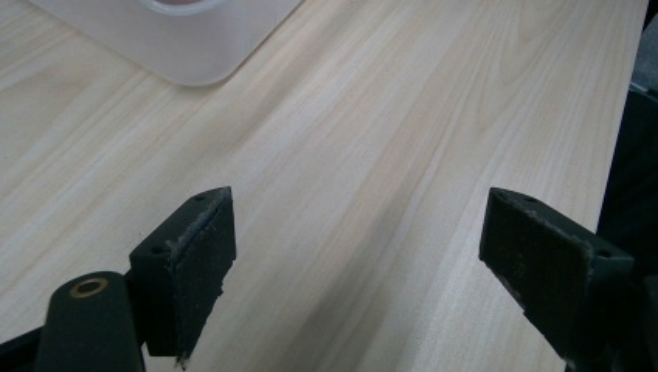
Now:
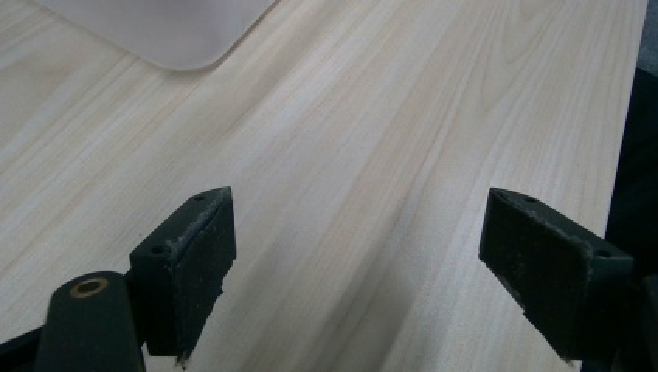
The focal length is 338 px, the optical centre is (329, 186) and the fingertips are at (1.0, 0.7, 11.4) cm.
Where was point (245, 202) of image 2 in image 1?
[249, 214]
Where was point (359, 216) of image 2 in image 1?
[357, 229]
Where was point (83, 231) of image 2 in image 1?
[96, 238]
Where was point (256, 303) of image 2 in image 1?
[257, 310]
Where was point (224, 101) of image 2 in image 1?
[231, 116]
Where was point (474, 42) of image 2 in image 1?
[473, 63]
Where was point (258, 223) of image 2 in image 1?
[261, 235]
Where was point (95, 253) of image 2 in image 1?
[108, 259]
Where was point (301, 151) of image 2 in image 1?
[304, 166]
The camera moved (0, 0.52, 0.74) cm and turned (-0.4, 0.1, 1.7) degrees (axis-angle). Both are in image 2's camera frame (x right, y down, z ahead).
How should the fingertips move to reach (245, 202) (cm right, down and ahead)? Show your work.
Match in image 1: (249, 214)
Lens distortion: small
With the camera's turn undone = (249, 214) rotated by (0.4, -0.1, -1.7) degrees = (249, 214)
Disparity in y = 214 - 202 = 12 px
Pixels from centre = 214 - 186 = 28 px
Depth = (focal length · move down - pixels from centre · move ahead) / disparity = (338 · 0.52 - 28 · 0.74) / 12 = (175.76 - 20.72) / 12 = 155.04 / 12 = 12.9 cm
Right of the camera = (x - centre x) · depth / focal length = (245 - 329) · 12.9 / 338 = -3.2 cm
Down from the camera = (y - centre y) · depth / focal length = (202 - 186) · 12.9 / 338 = 0.6 cm
From the fingertips = (right, down, depth) - fingertips = (-3.2, 0.6, 12.9) - (1.0, 0.7, 11.4) = (-4.2, -0.1, 1.5) cm
Between the fingers? no
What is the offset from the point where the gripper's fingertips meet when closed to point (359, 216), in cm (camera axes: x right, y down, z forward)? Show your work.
Match in image 1: (357, 229)
Lens distortion: small
With the camera's turn undone = (357, 229) rotated by (0.4, -0.1, -1.7) degrees = (358, 226)
Disparity in y = 226 - 216 = 10 px
Pixels from centre = 226 - 186 = 40 px
Depth = (focal length · move down - pixels from centre · move ahead) / disparity = (338 · 0.52 - 40 · 0.74) / 10 = (175.76 - 29.6) / 10 = 146.16 / 10 = 14.6 cm
Right of the camera = (x - centre x) · depth / focal length = (359 - 329) · 14.6 / 338 = 1.3 cm
Down from the camera = (y - centre y) · depth / focal length = (216 - 186) · 14.6 / 338 = 1.3 cm
From the fingertips = (right, down, depth) - fingertips = (1.3, 1.3, 14.6) - (1.0, 0.7, 11.4) = (0.3, 0.6, 3.2) cm
Between the fingers? no
